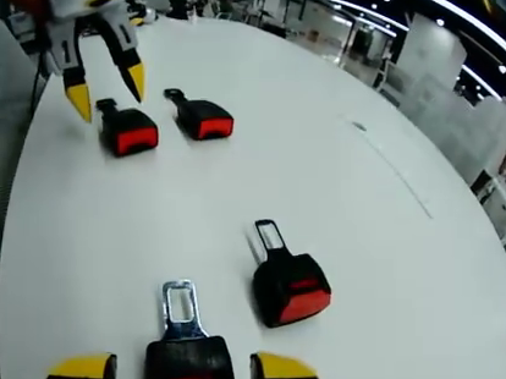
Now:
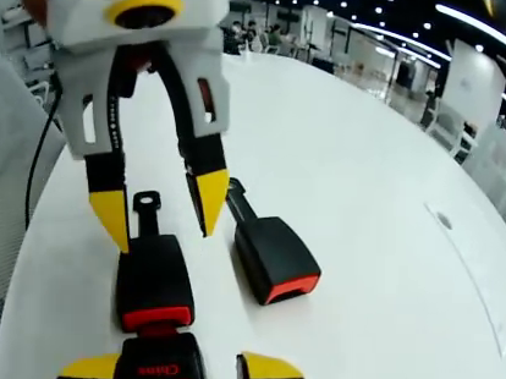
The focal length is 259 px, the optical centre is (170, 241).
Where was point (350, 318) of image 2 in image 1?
[264, 154]
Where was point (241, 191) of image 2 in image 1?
[180, 94]
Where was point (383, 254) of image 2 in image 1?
[292, 131]
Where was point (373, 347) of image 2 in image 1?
[287, 170]
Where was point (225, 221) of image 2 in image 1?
[168, 105]
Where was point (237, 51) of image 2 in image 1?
[186, 17]
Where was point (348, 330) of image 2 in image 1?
[264, 159]
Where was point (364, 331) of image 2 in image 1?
[278, 162]
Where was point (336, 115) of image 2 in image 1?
[269, 61]
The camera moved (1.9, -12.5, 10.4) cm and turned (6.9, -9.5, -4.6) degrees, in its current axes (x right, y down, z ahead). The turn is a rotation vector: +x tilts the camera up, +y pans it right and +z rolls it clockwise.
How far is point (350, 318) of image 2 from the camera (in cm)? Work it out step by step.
In image 1: (264, 154)
Lens distortion: too large to triangulate
Depth ≈ 17.1 cm
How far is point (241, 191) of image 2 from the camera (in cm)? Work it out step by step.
In image 1: (180, 94)
Lens distortion: too large to triangulate
Depth ≈ 27.0 cm
